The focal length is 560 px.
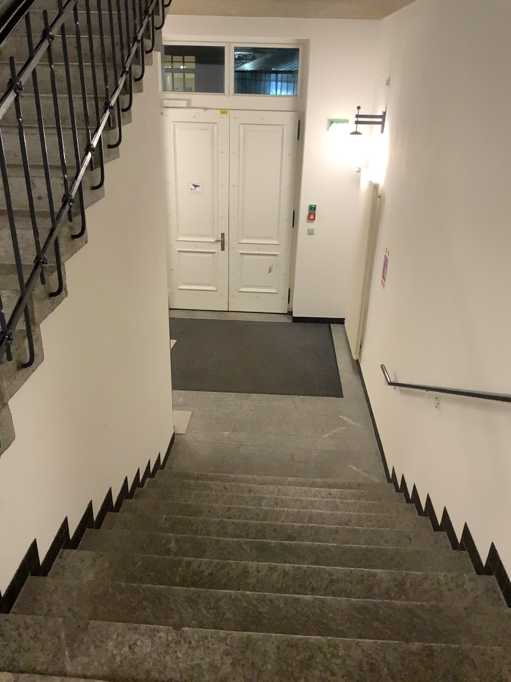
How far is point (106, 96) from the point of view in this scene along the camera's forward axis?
8.13ft

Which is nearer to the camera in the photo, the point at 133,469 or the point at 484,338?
the point at 484,338

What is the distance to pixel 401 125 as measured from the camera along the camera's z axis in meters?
4.70

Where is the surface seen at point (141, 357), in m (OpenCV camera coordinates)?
(-0.78, 0.16, 3.89)

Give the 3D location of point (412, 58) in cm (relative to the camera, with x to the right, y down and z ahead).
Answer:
(122, -212, 437)

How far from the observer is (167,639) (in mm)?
1815

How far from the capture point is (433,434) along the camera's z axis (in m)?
3.39

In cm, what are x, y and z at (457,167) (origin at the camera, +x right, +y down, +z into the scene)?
(117, -95, 324)

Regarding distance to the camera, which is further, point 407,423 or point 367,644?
point 407,423

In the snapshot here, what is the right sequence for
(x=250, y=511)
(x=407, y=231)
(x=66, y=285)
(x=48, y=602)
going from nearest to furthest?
(x=48, y=602)
(x=66, y=285)
(x=250, y=511)
(x=407, y=231)

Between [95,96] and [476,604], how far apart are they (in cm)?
263

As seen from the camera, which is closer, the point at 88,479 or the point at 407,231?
the point at 88,479

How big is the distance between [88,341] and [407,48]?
11.7 feet

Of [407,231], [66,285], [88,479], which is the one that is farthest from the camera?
[407,231]

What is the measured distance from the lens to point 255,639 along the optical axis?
6.08 ft

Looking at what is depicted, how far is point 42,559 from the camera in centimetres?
235

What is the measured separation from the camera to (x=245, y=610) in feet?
6.85

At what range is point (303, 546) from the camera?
2887mm

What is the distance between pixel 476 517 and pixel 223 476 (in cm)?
207

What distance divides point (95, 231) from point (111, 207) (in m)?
0.32

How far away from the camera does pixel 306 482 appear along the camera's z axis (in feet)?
14.0

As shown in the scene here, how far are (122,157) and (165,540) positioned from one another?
2117 mm

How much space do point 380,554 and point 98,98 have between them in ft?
8.21
